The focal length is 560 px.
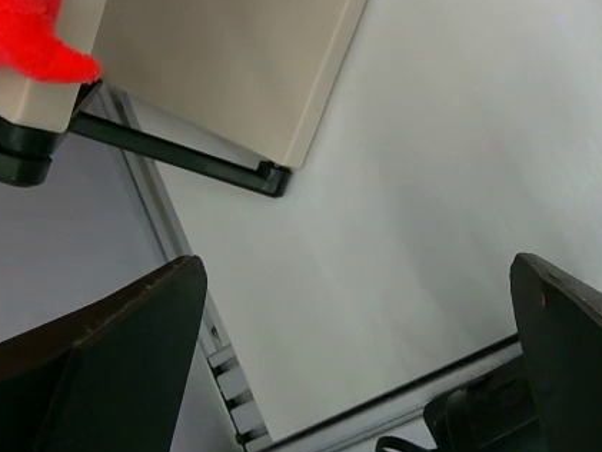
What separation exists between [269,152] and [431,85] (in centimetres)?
12.4

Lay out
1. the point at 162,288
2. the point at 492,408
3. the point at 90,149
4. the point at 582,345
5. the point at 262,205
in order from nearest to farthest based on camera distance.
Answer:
1. the point at 582,345
2. the point at 162,288
3. the point at 492,408
4. the point at 262,205
5. the point at 90,149

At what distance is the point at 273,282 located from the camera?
0.440 m

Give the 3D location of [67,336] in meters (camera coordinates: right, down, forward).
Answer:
(-0.038, 0.018, 0.095)

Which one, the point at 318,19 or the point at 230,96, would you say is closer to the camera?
the point at 318,19

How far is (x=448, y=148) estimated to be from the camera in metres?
0.369

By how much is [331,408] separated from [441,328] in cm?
10.6

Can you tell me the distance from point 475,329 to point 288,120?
193 millimetres

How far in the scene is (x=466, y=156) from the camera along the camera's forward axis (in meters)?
0.363

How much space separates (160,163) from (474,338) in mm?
299

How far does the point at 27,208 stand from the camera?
1.556ft

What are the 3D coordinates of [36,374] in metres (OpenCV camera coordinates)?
(-0.035, 0.020, 0.079)

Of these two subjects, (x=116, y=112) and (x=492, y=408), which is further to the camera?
(x=116, y=112)

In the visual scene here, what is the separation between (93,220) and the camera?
52.0 cm

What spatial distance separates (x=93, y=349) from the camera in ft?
0.305

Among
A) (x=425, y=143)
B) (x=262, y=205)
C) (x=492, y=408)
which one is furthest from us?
(x=262, y=205)

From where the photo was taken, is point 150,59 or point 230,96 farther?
point 150,59

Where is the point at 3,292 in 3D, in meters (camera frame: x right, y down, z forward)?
(-0.215, 0.047, 0.425)

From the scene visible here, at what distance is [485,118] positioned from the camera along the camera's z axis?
35.6 cm

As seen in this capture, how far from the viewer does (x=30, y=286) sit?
1.453 ft

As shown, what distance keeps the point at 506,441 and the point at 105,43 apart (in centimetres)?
43.6

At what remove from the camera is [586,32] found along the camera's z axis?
32.4cm

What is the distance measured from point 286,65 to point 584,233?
0.232 m
